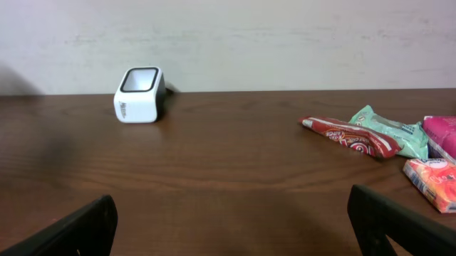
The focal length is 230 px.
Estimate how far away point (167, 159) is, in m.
0.384
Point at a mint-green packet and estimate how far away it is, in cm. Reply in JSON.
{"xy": [407, 134], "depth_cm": 35.2}
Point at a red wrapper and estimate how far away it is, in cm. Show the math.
Position in the image: (357, 137)
Edges: (346, 146), (354, 124)
Size in pixels = sqrt((354 - 346)^2 + (146 - 124)^2) = 23 px
True size: about 3.8 cm
Distance = focal length * true size / size in pixels = 230 * 3.8 / 23 = 38.0 cm
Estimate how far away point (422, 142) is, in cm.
34.4
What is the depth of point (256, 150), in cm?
39.4
